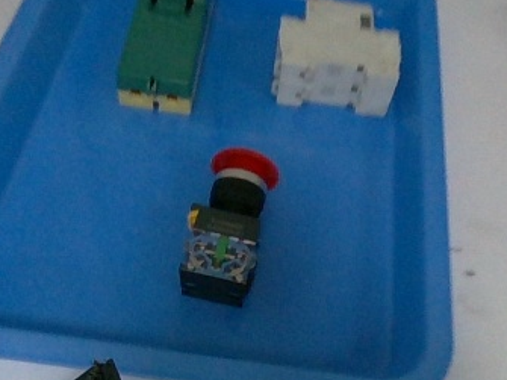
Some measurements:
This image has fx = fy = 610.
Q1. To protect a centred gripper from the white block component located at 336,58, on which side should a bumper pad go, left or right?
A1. Right

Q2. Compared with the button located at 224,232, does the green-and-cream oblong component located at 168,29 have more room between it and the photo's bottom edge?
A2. Yes

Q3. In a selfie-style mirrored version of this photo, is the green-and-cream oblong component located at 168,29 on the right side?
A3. Yes

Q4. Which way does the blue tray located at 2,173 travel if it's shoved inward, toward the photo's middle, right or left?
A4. Right

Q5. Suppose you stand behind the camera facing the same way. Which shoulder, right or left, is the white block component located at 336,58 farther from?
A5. Left

